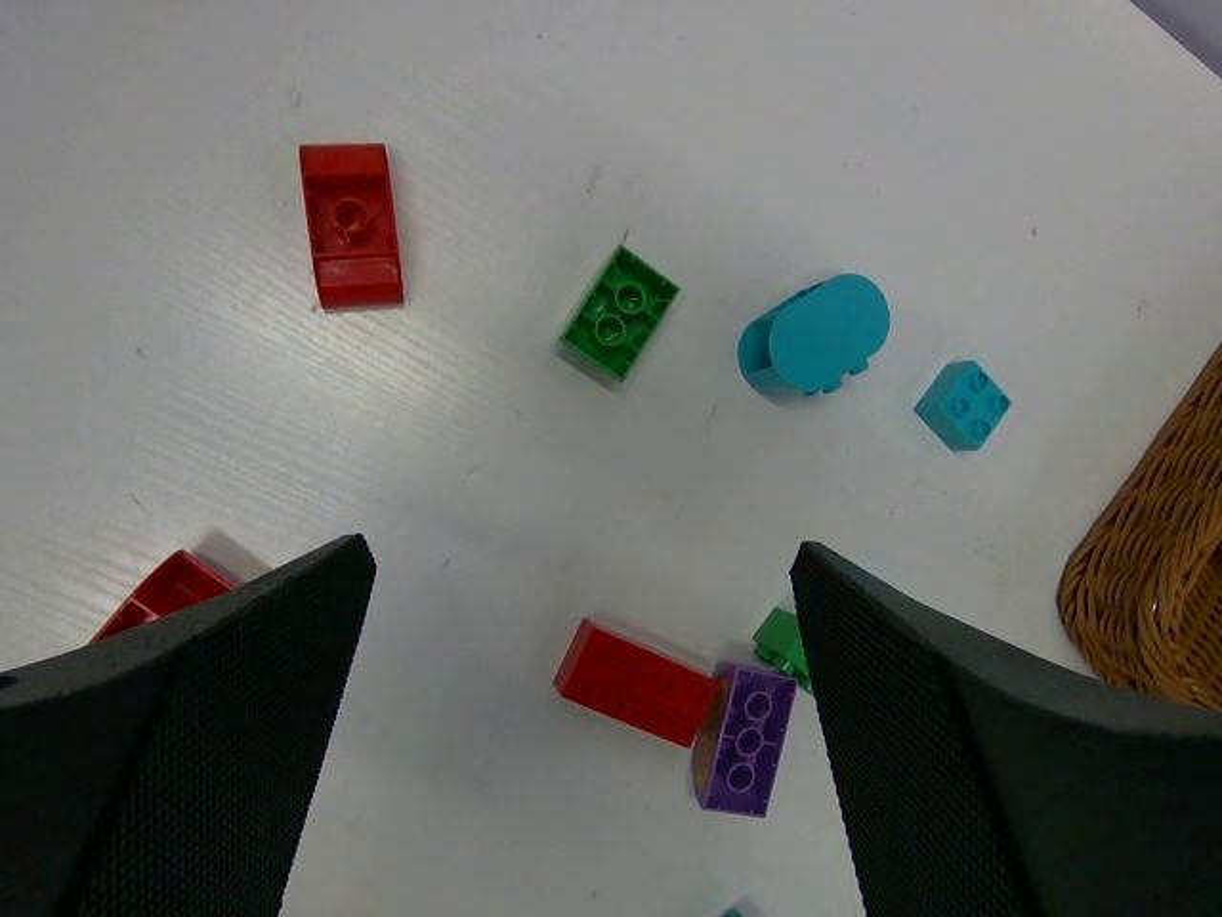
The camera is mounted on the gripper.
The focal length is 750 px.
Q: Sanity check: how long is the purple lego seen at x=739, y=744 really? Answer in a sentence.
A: In real life, the purple lego seen at x=739, y=744 is about 6.4 cm long.
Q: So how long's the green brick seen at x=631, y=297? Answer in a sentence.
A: Measured end to end, the green brick seen at x=631, y=297 is approximately 4.6 cm.
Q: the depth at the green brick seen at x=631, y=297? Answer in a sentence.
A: The camera's distance to the green brick seen at x=631, y=297 comes out to 31.5 cm.
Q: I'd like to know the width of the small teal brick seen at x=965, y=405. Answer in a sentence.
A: To grasp the small teal brick seen at x=965, y=405, the gripper must open about 3.7 cm.
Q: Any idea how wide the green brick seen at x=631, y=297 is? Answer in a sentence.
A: The green brick seen at x=631, y=297 measures 3.1 cm across.
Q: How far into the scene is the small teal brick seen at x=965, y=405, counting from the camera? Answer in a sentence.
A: The camera is separated from the small teal brick seen at x=965, y=405 by 35.2 cm.
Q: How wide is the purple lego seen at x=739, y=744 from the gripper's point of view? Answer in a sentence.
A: The breadth of the purple lego seen at x=739, y=744 is about 3.6 cm.
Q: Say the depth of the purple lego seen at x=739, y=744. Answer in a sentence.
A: The distance between the lens and the purple lego seen at x=739, y=744 is 32.5 cm.
